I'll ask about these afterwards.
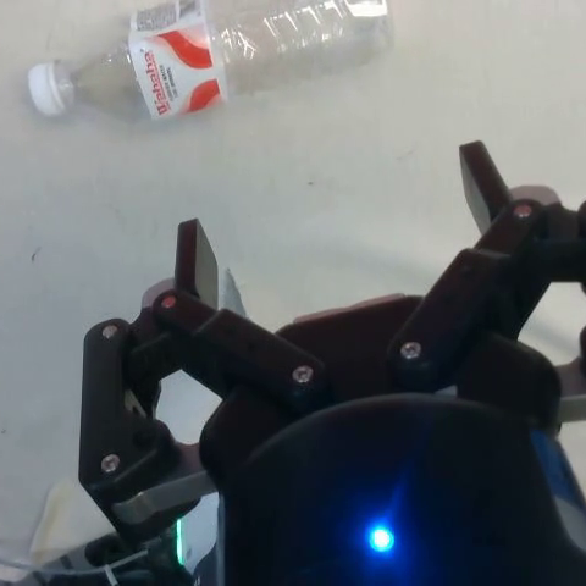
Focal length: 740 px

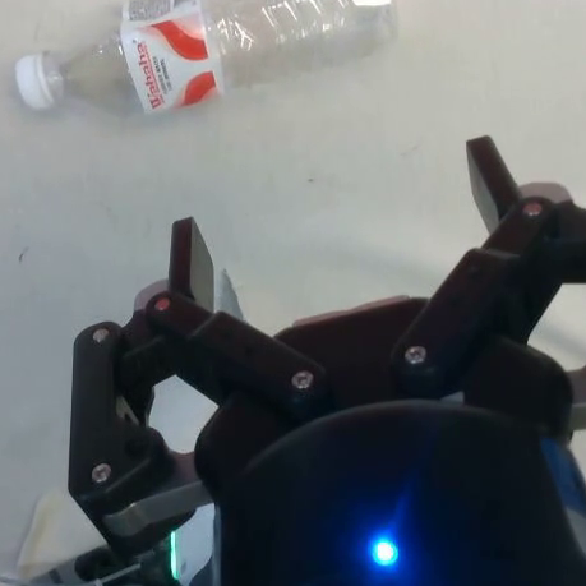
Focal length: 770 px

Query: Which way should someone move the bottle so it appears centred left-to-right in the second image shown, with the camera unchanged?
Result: right
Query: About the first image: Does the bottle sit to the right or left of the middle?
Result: left
